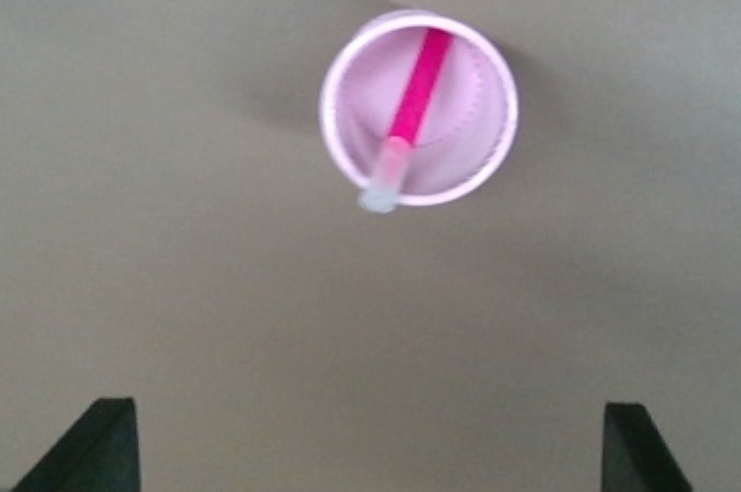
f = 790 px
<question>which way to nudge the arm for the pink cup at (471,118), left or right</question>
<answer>Right!</answer>
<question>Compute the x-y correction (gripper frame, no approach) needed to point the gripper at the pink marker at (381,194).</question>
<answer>Shift 0.9 cm left and 2.5 cm up.</answer>
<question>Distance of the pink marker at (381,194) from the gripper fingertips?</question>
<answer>20.8 cm.</answer>
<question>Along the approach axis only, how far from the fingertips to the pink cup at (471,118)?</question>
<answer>29.1 cm from the fingertips.</answer>
